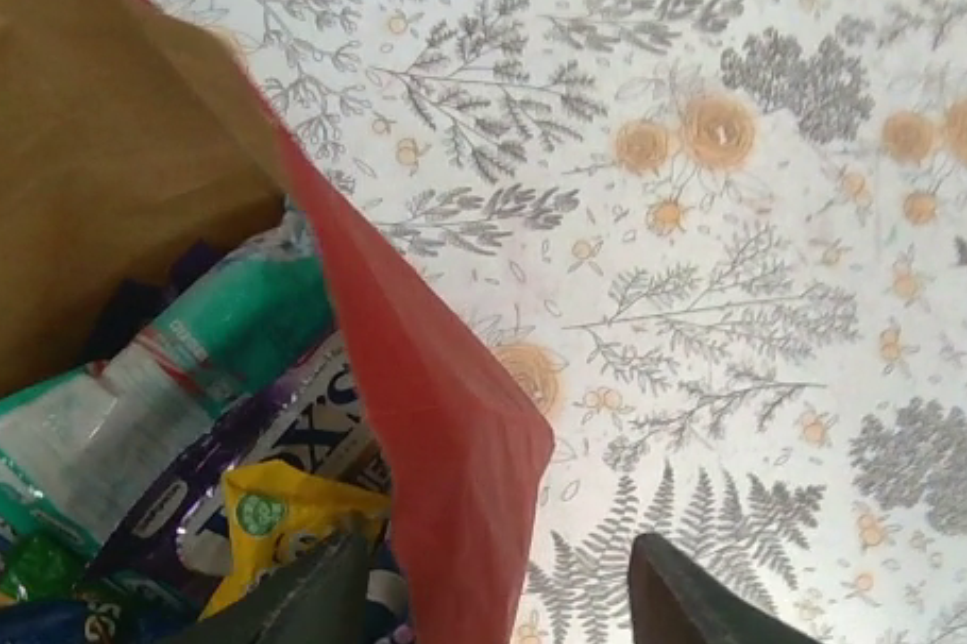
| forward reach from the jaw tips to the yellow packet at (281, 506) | 7 centimetres |
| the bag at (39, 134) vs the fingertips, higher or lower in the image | higher |
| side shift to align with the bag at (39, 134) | 13 centimetres left |
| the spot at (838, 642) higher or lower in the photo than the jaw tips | lower |
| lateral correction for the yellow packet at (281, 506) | left |
